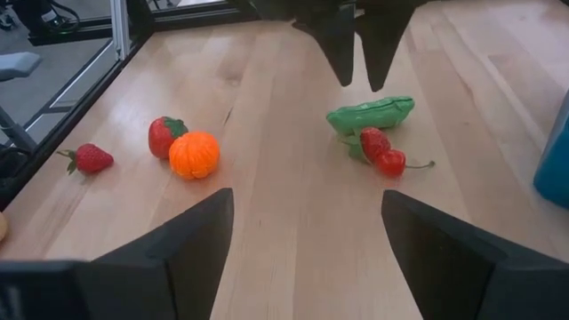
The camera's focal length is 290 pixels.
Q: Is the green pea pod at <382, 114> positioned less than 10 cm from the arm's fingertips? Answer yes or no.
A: no
